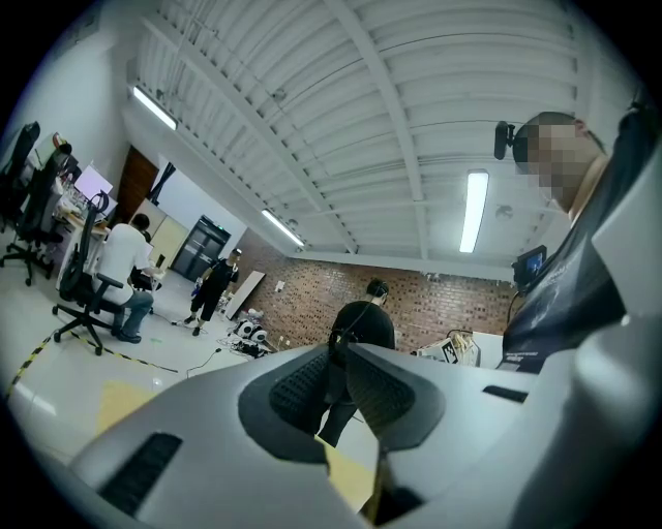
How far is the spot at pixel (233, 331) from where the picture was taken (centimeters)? Along the camera's viewing axis, the spot at pixel (233, 331) is 312.1 cm out.
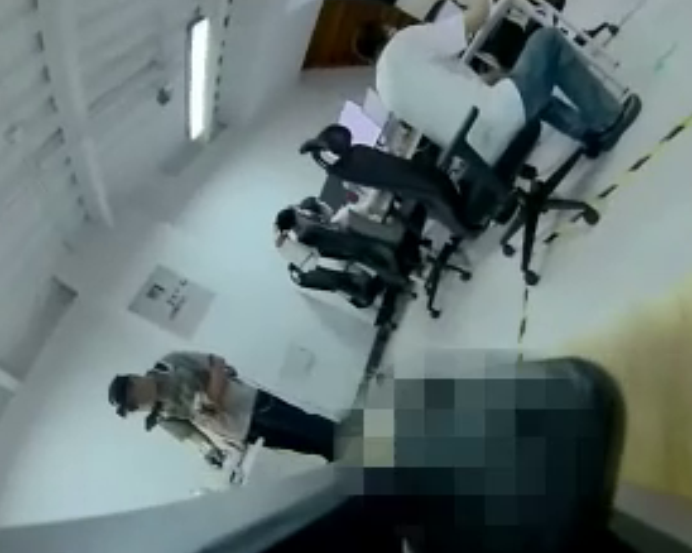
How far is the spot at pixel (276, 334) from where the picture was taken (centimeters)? Along the camera's viewing axis, the spot at pixel (276, 334) is 347.2 cm out.
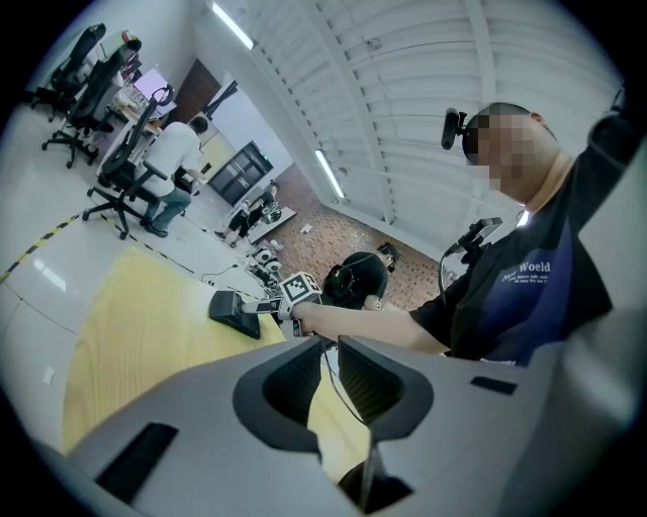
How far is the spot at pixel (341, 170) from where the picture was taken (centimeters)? Along the camera's viewing axis, the spot at pixel (341, 170) is 259.6 cm out.
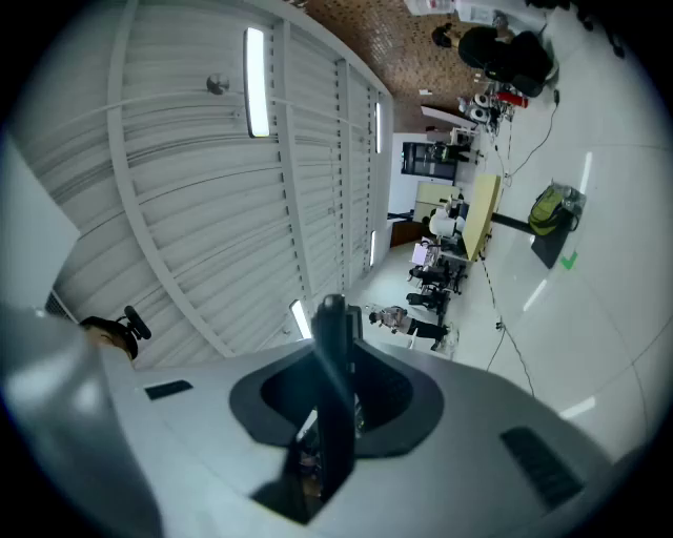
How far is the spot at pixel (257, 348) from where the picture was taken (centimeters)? Along the camera's viewing axis, the spot at pixel (257, 348) is 235.7 cm out.
